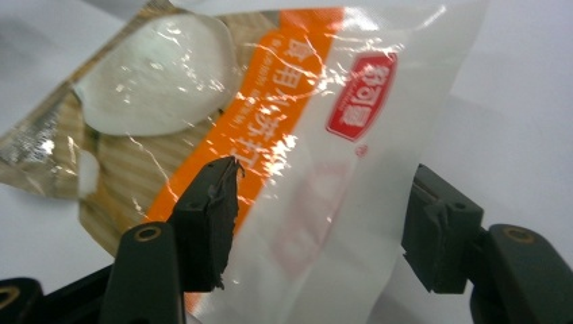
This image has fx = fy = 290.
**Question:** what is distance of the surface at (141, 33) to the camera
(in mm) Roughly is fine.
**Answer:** 164 millimetres

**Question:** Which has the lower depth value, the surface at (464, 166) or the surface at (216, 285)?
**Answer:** the surface at (216, 285)

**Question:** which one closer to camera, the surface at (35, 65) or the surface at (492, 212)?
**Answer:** the surface at (492, 212)

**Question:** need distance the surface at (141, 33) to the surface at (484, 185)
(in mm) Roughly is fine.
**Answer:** 194 millimetres

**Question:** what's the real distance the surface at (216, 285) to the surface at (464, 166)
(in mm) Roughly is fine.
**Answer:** 124 millimetres

